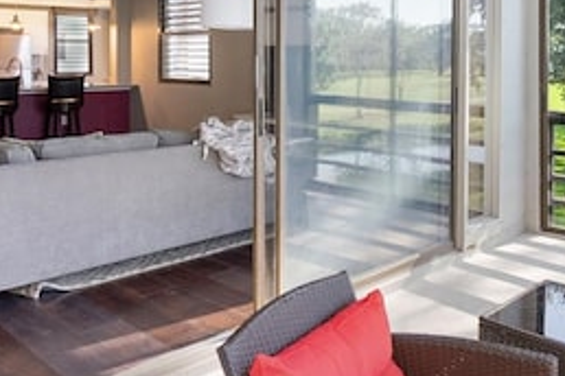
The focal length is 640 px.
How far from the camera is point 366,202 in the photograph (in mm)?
4007

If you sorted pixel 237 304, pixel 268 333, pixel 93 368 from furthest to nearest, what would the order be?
pixel 237 304, pixel 93 368, pixel 268 333

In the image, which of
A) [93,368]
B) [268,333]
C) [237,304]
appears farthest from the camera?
[237,304]

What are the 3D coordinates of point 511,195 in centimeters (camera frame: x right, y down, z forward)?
(183, 7, 492)

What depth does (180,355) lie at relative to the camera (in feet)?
10.9

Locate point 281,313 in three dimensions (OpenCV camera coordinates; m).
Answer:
(0.01, 0.33, 1.84)

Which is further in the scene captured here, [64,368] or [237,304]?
[237,304]

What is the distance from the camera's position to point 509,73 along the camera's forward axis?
470cm

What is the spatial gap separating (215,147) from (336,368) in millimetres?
3039

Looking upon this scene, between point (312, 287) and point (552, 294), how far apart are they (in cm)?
115

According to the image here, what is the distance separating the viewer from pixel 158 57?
861 cm

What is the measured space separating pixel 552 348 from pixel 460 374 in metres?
0.42

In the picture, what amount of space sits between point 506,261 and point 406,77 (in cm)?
150

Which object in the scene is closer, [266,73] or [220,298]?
[266,73]

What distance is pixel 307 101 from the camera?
3587 millimetres

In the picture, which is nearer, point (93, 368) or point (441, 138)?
point (93, 368)

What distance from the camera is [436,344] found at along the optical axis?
6.26ft

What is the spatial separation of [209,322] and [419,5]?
236 centimetres

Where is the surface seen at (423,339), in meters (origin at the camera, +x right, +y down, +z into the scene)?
(0.43, 0.44, 1.94)

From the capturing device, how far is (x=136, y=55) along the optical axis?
29.7 ft

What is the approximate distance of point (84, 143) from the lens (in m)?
4.17

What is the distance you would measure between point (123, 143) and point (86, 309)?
1015 mm

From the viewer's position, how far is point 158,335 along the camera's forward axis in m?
3.59
